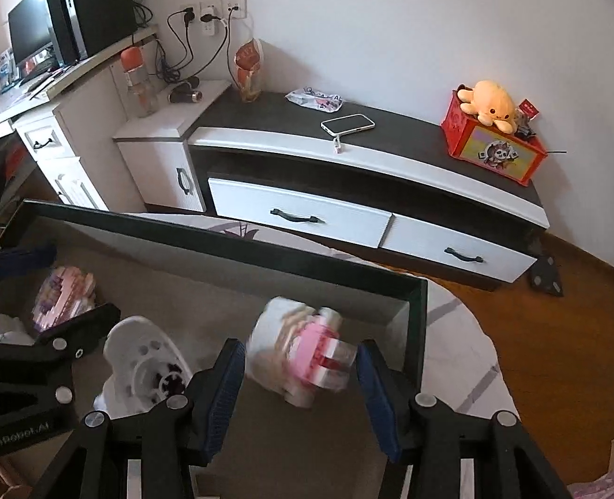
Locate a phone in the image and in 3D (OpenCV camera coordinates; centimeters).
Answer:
[348,123], at (12.8, -39.4, 83.7)

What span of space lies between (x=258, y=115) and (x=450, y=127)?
2.068 ft

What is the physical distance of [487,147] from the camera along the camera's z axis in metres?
0.729

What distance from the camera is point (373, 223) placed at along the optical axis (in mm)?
874

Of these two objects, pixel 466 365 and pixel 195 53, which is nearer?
pixel 466 365

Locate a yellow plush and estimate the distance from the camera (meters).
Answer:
[490,103], 0.632 meters

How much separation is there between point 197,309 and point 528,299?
4.375 feet

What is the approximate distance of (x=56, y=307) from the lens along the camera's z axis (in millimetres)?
125

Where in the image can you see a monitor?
[30,31]

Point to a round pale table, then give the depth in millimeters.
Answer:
[464,357], 153 millimeters

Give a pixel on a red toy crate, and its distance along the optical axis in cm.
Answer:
(492, 146), 71.6 cm

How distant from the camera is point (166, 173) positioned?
0.885 meters

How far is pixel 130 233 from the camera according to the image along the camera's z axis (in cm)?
14.1

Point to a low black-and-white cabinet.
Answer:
(351, 174)

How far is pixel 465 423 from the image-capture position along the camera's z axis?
0.063m

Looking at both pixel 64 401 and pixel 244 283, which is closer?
pixel 64 401

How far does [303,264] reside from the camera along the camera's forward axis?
0.427ft

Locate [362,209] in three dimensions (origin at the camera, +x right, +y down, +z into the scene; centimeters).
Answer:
(16.4, -11.8, 84.3)

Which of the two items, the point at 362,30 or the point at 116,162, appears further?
the point at 116,162

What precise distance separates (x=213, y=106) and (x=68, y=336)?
3.247 ft

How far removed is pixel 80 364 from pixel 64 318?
3.3 centimetres

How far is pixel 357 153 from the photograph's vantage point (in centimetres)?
75.7

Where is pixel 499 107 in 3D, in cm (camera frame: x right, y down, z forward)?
(55.1, -42.1, 62.3)
